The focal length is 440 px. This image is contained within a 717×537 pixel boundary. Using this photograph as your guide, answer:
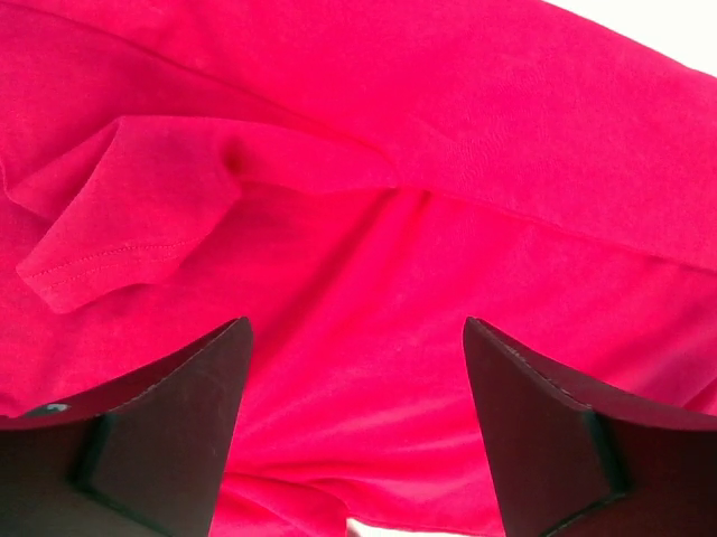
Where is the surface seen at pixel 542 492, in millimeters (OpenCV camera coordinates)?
(37, 44, 89)

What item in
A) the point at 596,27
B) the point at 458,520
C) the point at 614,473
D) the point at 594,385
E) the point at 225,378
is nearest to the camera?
the point at 614,473

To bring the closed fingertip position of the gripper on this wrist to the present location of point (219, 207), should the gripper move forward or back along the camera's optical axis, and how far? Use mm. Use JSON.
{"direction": "forward", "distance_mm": 52}

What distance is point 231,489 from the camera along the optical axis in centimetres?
23.9

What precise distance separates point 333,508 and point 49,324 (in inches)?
7.11

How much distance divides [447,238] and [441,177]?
1.35 inches

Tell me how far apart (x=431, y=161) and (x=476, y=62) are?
2.35 inches

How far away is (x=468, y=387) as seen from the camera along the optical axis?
0.27m

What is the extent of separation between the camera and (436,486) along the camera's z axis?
270 millimetres

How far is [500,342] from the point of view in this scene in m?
0.12

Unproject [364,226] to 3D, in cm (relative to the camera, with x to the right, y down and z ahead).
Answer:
(0.2, -2.6, 23.7)

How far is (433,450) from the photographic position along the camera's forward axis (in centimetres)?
26.6

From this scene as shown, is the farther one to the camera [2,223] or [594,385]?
[2,223]

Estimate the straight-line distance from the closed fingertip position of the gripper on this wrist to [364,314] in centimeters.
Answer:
9.4

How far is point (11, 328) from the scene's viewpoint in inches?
8.15

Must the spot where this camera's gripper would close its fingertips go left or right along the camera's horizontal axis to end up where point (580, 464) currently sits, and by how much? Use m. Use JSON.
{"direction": "right", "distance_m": 0.039}

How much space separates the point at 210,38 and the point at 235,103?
0.101ft

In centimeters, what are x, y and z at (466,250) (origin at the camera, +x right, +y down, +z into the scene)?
(6.0, -1.5, 25.2)

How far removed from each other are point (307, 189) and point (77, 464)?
7.15 inches

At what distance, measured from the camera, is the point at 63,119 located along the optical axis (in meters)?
0.20

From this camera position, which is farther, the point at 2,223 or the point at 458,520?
the point at 458,520

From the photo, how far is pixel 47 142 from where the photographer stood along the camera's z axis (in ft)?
0.65

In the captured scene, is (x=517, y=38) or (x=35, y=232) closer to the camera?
(x=35, y=232)

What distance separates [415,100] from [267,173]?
8.7cm

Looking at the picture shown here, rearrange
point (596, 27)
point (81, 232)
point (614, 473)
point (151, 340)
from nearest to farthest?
point (614, 473) → point (81, 232) → point (151, 340) → point (596, 27)

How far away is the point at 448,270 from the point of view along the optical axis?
25.1 cm

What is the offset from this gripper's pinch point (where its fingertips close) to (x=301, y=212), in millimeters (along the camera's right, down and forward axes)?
(-29, -50, 80)
